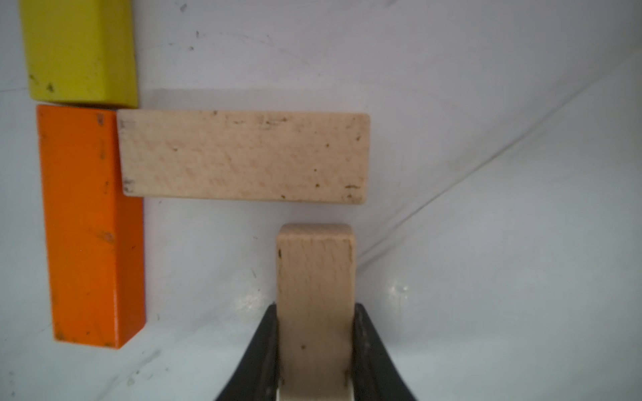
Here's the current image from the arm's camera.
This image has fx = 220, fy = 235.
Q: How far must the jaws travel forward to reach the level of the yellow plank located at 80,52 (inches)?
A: About 1.0 in
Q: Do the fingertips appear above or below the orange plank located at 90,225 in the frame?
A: Below
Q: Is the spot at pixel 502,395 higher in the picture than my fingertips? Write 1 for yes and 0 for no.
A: 0
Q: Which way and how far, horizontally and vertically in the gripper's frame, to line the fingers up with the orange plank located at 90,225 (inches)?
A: Left 3.3 in, up 1.6 in
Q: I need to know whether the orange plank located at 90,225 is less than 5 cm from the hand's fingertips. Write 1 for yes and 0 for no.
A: 0
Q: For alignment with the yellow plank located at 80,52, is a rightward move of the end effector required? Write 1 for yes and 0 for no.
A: 0
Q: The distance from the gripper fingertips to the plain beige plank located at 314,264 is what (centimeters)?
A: About 3.3 cm
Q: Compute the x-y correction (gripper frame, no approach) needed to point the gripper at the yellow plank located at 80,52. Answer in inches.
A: Left 3.2 in, up 3.7 in
